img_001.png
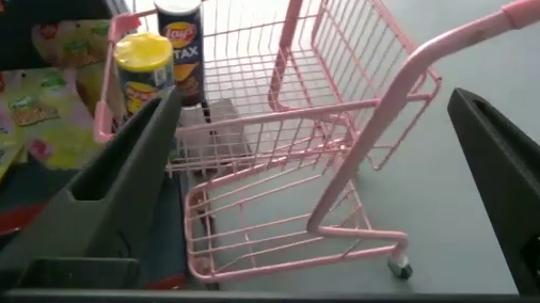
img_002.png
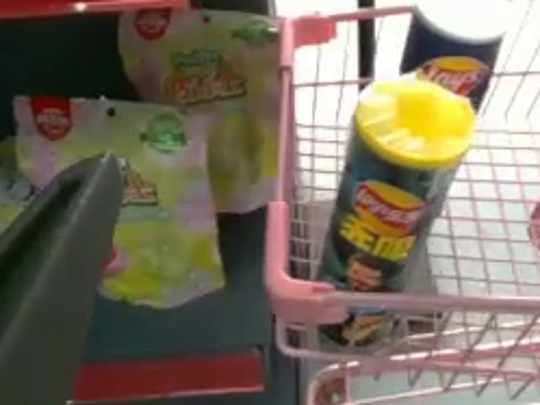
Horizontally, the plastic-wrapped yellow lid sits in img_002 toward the right.
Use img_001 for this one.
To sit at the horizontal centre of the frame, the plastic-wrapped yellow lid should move right.
